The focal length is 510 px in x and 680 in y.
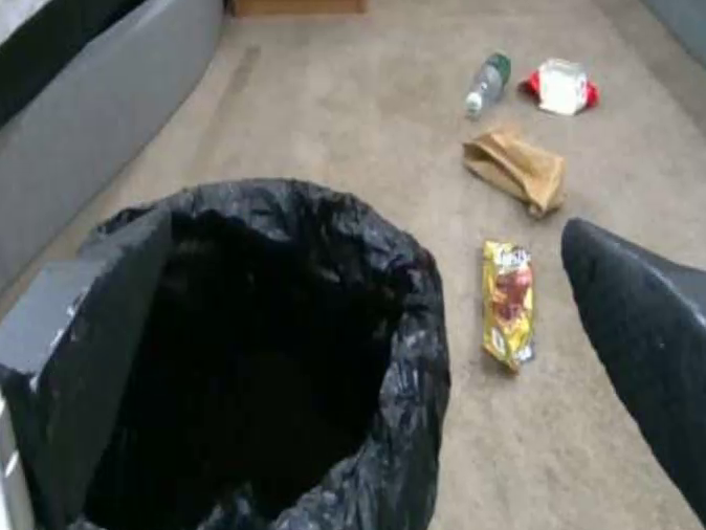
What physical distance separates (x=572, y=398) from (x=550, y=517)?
0.130 meters

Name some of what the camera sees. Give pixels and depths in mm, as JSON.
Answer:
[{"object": "trash bin", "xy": [264, 350], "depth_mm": 457}]

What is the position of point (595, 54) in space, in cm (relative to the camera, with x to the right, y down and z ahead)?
(59.5, -38.8, 126.6)

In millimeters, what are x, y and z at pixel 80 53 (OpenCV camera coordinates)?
(-474, -275, 851)

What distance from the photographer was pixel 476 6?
4.961ft

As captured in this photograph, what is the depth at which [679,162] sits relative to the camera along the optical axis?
0.947 metres

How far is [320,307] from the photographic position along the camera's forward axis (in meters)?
0.421

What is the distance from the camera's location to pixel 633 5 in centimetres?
148.5

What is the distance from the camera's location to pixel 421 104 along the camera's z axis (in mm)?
1111

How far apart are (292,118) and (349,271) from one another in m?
0.745

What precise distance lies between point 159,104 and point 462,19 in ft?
2.807

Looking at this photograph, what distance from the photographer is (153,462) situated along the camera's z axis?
0.433m

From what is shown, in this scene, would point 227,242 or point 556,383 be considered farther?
point 556,383

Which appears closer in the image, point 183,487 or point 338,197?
point 338,197

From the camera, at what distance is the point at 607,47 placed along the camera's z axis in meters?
1.293

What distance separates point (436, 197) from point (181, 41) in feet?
2.113

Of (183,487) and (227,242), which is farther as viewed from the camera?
(183,487)

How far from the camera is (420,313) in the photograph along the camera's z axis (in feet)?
0.993
